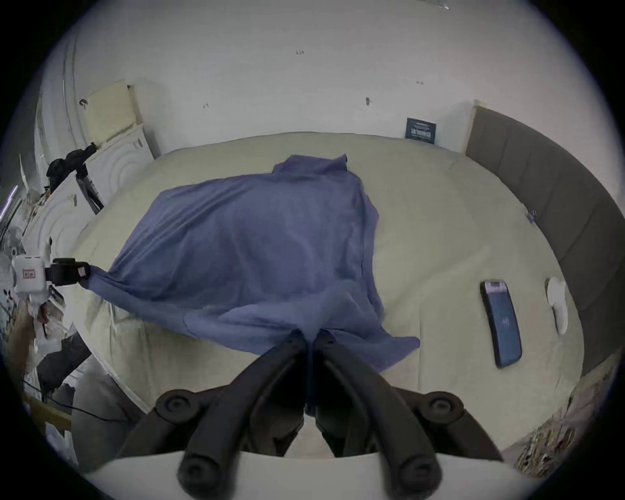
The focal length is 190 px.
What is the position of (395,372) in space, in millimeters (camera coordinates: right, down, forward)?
(100, 148, 178)

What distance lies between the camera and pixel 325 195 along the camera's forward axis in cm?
37.9

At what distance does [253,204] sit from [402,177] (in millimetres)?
405

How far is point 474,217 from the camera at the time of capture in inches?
12.89

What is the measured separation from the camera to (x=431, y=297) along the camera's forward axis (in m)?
0.233

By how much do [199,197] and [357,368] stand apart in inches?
19.99

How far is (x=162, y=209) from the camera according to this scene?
1.357 ft

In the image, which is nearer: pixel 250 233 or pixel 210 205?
pixel 250 233

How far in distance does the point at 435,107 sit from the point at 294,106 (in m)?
0.775

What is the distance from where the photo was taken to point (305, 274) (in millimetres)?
260

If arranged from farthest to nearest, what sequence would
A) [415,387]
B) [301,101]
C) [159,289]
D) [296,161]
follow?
[301,101] > [296,161] > [159,289] > [415,387]

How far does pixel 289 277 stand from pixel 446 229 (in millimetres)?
321

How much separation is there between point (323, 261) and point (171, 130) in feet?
5.229

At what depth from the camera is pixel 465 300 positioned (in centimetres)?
22.0

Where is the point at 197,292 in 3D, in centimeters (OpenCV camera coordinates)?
(-17.6, 6.4, 24.4)

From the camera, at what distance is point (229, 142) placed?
2.905ft

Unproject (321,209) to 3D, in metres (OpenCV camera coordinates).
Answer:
(0.017, -0.079, 0.352)

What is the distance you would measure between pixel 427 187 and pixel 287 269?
1.388 feet

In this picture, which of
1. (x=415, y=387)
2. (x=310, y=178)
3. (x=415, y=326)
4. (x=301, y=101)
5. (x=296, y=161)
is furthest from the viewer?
(x=301, y=101)

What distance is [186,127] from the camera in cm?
93.1

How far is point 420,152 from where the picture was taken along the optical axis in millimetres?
614

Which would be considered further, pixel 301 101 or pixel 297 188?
pixel 301 101

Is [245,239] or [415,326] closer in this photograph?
[415,326]
